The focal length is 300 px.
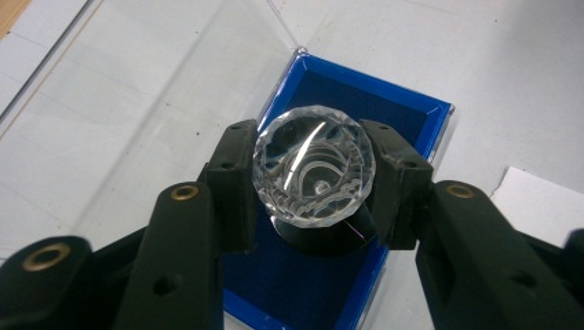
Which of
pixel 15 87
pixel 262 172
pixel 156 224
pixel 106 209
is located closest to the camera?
pixel 156 224

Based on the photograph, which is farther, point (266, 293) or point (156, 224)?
point (266, 293)

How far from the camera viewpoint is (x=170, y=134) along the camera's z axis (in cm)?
18.0

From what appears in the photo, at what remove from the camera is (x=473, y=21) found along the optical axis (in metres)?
0.17

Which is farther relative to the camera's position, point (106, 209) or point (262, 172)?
point (106, 209)

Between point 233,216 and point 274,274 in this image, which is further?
point 274,274

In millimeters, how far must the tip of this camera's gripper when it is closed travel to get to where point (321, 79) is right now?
66

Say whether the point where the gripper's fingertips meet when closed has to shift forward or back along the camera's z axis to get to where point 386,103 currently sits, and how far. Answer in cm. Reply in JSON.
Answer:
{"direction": "forward", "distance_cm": 4.2}

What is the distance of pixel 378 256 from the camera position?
13.0 centimetres

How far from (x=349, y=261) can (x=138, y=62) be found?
182 millimetres

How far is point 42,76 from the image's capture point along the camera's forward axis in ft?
0.68

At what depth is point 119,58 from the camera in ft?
0.66

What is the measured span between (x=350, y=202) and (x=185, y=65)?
155 millimetres

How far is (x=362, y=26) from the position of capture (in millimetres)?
180

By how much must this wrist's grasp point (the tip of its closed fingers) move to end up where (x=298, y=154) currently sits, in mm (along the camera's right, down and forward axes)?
(-3, 2, -21)

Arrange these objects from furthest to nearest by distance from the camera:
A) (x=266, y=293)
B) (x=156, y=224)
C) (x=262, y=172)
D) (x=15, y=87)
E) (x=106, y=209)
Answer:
(x=15, y=87) → (x=106, y=209) → (x=266, y=293) → (x=262, y=172) → (x=156, y=224)

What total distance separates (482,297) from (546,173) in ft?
0.43

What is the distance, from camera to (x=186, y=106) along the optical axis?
183mm

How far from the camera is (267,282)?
135 millimetres

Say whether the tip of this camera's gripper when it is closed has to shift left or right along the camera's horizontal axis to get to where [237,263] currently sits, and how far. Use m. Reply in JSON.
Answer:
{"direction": "left", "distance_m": 0.030}

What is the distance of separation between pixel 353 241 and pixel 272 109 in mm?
77

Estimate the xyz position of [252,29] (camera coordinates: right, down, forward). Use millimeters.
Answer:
(-26, -88, 192)

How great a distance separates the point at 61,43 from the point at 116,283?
0.751 ft

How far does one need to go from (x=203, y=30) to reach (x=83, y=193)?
126mm

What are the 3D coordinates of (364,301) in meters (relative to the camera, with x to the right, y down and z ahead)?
(0.031, 0.058, 0.127)

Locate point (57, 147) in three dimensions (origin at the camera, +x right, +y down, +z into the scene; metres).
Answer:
(-0.150, -0.011, 0.189)

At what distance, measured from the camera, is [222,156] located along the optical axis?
0.08 m
